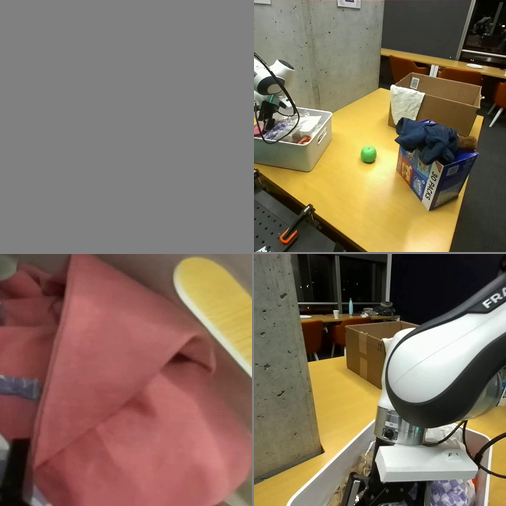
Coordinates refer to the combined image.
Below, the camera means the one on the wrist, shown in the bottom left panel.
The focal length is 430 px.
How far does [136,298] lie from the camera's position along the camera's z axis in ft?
0.60

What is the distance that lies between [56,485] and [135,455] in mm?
34

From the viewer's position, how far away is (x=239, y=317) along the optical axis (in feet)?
1.07

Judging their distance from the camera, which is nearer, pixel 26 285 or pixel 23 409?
pixel 23 409

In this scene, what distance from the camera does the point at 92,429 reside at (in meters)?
0.17

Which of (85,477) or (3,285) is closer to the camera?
(85,477)

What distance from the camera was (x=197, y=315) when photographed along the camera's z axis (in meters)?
0.20

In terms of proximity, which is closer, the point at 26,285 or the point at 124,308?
the point at 124,308

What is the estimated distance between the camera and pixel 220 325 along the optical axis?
1.052 feet

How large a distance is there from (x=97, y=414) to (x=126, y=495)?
0.112 ft

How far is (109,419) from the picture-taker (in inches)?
6.78

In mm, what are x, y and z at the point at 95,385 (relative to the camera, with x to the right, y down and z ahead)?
(-12, 2, 168)

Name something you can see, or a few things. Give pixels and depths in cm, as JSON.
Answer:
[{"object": "pink cloth", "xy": [134, 408], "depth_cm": 17.6}]

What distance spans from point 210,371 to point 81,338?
6.3 centimetres

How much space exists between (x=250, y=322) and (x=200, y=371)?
15.2 cm

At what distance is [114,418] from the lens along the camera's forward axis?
173 mm

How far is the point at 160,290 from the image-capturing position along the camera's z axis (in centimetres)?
20.0

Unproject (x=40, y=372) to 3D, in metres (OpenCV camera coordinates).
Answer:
(-0.037, -0.003, 0.185)
